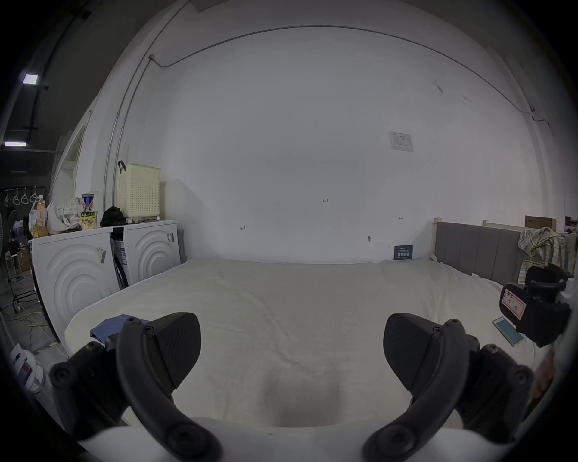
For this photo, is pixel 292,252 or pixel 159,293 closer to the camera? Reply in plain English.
Pixel 159,293 sits closer.
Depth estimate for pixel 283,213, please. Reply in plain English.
Around 1288 mm.
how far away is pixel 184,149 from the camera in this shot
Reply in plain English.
1356 mm from the camera.
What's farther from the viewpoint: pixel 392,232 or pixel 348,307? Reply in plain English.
Pixel 392,232 is further.
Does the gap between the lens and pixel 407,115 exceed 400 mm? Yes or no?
yes
